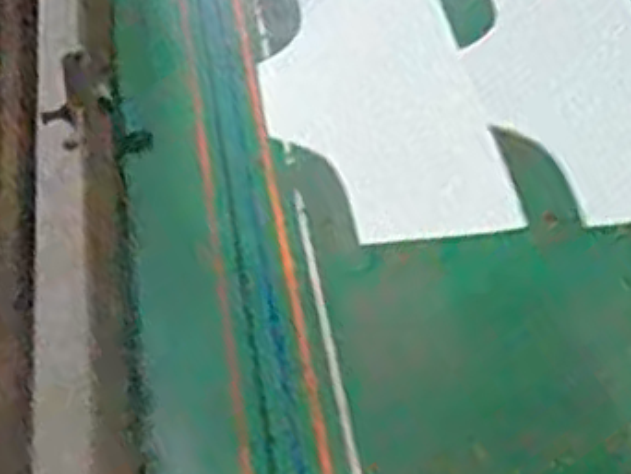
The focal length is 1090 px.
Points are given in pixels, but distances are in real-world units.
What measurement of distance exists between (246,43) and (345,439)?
1.343ft

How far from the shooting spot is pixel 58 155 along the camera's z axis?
0.859 meters

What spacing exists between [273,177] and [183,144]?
10.4 cm

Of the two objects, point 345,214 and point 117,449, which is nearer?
point 117,449

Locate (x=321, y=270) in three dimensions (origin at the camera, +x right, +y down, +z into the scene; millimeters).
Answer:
(4, 23, 762)

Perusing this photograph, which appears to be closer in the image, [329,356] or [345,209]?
[329,356]

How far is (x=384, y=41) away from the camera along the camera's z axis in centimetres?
94.1

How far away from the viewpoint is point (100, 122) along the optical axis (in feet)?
2.884

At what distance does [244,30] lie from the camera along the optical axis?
94.8 centimetres

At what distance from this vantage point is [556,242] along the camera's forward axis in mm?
765

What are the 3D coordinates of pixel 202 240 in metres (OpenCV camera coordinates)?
(-0.084, 0.003, 0.810)

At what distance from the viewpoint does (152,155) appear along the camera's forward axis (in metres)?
0.880

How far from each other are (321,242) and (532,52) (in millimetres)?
305

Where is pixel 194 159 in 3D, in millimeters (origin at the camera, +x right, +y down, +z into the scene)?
(-96, -62, 876)

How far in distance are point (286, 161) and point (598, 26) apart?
324 millimetres

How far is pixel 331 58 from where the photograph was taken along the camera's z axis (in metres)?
0.935

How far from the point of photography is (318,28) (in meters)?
0.940

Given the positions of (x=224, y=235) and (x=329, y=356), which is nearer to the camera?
(x=329, y=356)

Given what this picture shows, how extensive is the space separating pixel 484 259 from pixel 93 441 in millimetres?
291

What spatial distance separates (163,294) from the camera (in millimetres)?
778

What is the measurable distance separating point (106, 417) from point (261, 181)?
0.228 m
